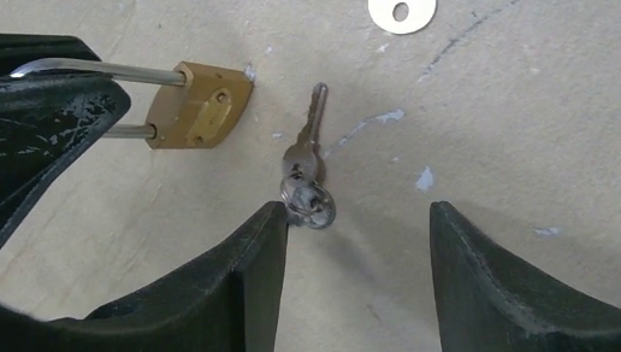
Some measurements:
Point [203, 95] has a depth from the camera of 0.17 meters.
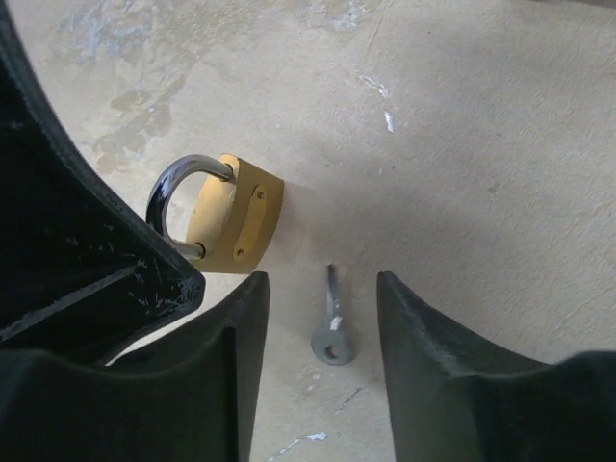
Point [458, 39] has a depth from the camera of 0.18 meters.
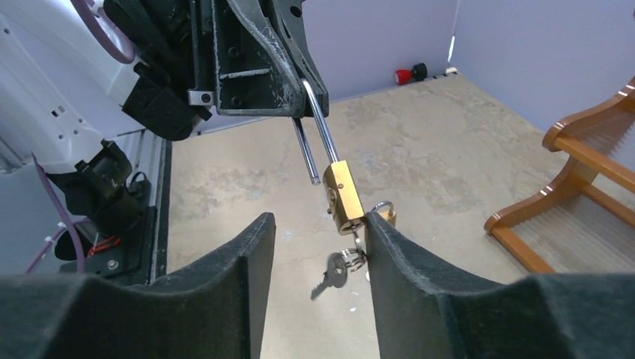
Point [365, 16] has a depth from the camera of 0.72 meters.
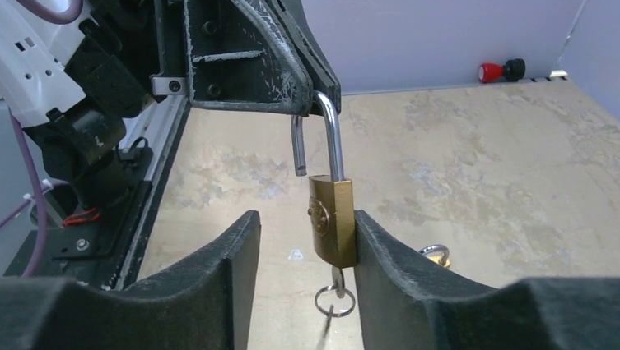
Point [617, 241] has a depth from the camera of 0.40 meters.
